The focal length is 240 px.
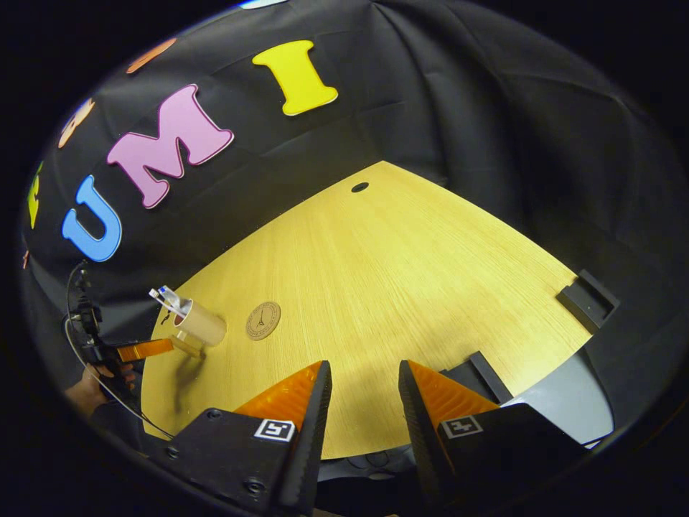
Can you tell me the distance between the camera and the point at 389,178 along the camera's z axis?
2.031ft

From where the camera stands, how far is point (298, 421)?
2.84 inches

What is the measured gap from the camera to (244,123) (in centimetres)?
51.3

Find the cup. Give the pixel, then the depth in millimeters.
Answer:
(202, 327), 378 millimeters

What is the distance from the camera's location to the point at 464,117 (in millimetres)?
488

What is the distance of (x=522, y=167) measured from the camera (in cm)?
46.0

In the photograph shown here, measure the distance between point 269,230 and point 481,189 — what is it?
723 mm

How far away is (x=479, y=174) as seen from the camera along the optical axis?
1.957ft

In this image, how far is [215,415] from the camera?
0.061 metres

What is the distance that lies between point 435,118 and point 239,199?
28.44 inches

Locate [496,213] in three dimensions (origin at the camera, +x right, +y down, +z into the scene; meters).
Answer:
(0.514, -0.178, 0.642)

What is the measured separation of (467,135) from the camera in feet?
1.733

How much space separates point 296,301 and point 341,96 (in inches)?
26.39

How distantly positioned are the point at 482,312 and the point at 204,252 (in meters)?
0.883

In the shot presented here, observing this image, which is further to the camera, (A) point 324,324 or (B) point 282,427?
(A) point 324,324

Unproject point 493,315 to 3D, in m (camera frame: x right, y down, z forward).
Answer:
(0.167, 0.072, 0.210)

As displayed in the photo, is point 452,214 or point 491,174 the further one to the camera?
point 491,174

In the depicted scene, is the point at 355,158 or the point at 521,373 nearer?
the point at 521,373
